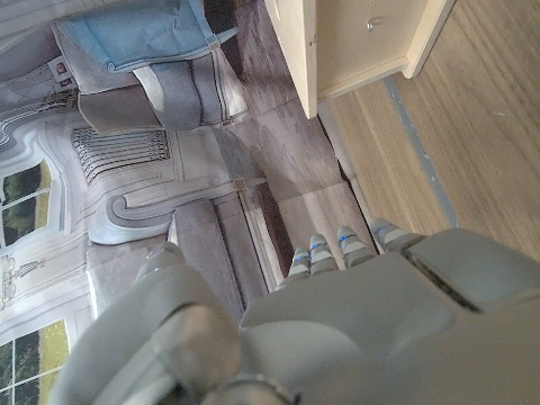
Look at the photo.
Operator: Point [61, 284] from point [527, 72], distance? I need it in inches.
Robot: about 26.8in
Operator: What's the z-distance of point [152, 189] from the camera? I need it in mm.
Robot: about 499mm
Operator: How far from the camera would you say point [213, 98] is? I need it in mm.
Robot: about 626mm
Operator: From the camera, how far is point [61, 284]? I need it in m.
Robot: about 0.486m
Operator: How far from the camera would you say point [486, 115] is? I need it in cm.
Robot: about 17.6cm
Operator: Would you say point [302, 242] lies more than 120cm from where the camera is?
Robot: no
